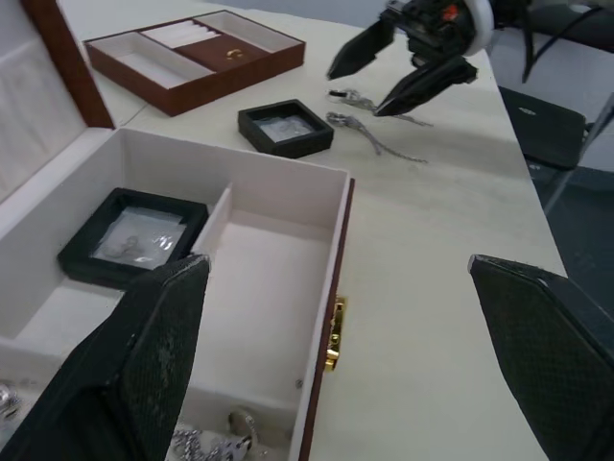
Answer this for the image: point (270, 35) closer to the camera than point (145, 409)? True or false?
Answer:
false
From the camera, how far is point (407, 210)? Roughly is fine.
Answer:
12 in
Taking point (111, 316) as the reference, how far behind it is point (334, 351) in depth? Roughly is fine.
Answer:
4 in
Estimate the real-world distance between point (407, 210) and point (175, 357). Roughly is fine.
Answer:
10 in
